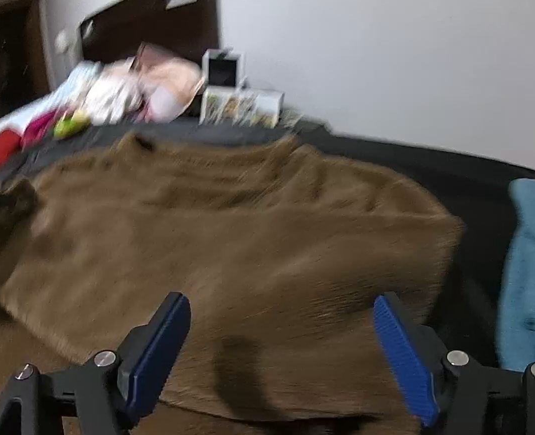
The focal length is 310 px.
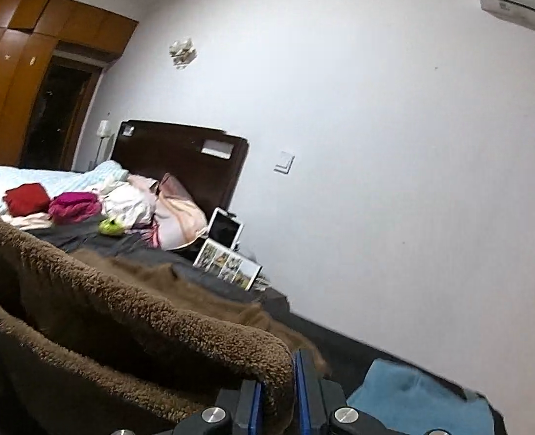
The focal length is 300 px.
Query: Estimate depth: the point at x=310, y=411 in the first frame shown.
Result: Its depth is about 11.8 cm.
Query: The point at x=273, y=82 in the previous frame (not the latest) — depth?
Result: The camera is 108.5 cm from the point at x=273, y=82 in the previous frame (not the latest).
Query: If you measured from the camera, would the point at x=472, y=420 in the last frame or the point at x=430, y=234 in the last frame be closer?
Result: Closer: the point at x=472, y=420 in the last frame
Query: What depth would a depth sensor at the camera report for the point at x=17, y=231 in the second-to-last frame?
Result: About 26.0 cm.
